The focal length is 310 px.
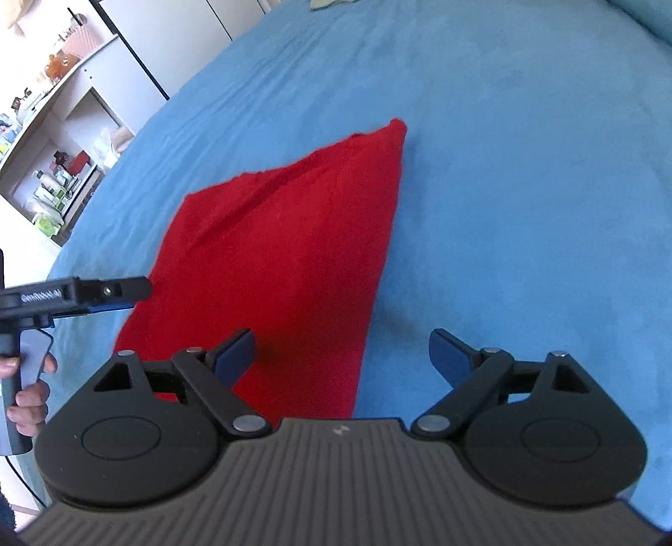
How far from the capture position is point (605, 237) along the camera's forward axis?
163mm

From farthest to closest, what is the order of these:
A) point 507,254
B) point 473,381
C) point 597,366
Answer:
1. point 507,254
2. point 597,366
3. point 473,381

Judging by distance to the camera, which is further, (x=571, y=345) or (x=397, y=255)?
(x=397, y=255)

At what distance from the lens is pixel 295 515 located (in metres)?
0.038

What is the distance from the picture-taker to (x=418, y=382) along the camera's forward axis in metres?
0.167

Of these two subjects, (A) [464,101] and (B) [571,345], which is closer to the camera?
(B) [571,345]

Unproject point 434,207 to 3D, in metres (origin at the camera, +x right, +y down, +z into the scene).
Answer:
(0.073, -0.049, 0.230)

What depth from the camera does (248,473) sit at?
0.151 feet

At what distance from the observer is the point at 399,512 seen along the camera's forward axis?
0.126 ft

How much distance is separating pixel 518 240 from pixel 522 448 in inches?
7.02

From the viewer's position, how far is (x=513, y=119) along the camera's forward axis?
250 millimetres

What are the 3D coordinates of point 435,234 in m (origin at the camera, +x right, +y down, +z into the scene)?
(0.069, -0.026, 0.218)

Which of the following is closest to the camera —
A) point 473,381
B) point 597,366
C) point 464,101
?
point 473,381

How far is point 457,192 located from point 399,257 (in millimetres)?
76

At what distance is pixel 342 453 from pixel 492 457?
2.9 centimetres

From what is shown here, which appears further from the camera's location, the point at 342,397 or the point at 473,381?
the point at 342,397

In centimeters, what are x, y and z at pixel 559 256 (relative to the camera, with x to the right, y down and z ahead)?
(14.8, -1.0, 17.3)

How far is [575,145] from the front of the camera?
20.8cm

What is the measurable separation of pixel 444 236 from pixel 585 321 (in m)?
0.117

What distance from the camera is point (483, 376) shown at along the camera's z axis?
0.251 ft

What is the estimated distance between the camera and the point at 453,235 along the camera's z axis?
0.212 meters

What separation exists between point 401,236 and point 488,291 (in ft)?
0.247
